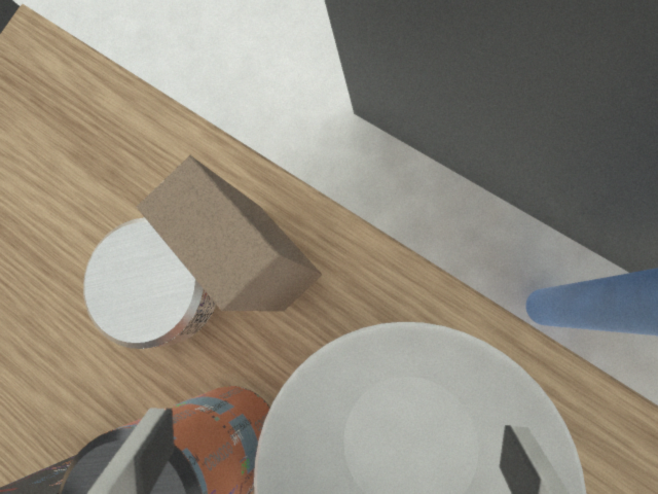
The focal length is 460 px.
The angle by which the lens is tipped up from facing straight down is 13 deg.
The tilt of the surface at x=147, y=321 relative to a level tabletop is 0 deg.
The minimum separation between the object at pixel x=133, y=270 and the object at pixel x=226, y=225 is 0.9 cm.
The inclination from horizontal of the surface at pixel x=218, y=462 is 90 deg.
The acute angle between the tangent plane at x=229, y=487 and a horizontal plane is 90 deg.
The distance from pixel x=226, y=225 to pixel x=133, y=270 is 11.9 cm.
